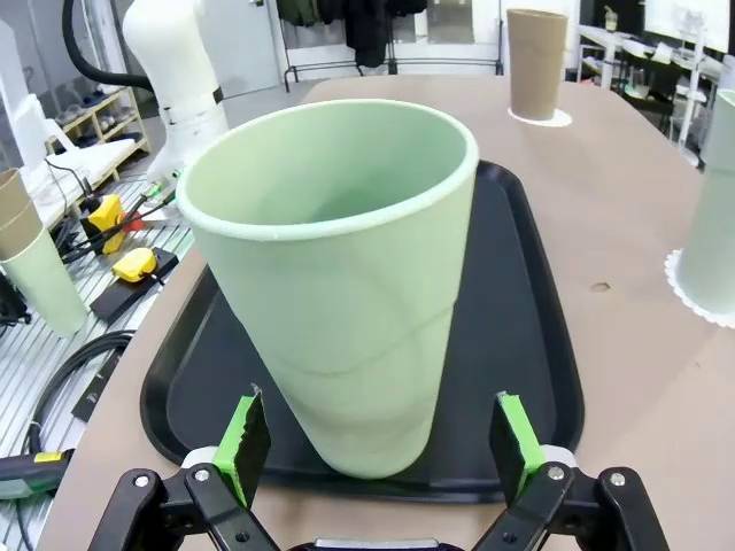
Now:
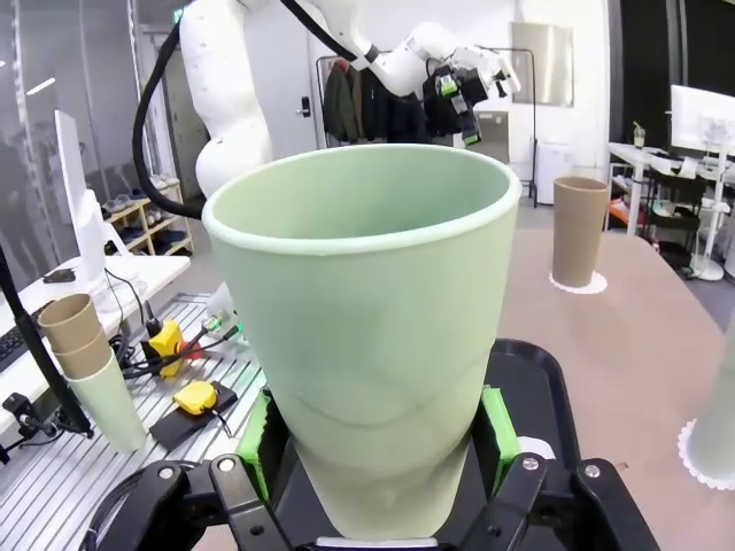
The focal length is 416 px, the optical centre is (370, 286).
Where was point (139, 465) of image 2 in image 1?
[82, 343]
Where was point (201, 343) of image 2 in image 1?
[141, 211]
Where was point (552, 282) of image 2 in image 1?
[512, 115]
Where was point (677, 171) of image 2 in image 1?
[650, 55]
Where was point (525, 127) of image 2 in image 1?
[490, 9]
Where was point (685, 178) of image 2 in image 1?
[659, 62]
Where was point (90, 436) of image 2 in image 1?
[27, 321]
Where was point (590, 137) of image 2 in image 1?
hidden
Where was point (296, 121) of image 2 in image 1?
[249, 11]
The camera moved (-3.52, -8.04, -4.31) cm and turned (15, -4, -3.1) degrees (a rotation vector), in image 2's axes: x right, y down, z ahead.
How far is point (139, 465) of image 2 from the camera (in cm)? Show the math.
Same point in image 1: (82, 343)
Lens distortion: too large to triangulate
Estimated depth ≈ 52.2 cm
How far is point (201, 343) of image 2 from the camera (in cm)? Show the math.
Same point in image 1: (141, 211)
Lens distortion: too large to triangulate
Estimated depth ≈ 73.1 cm
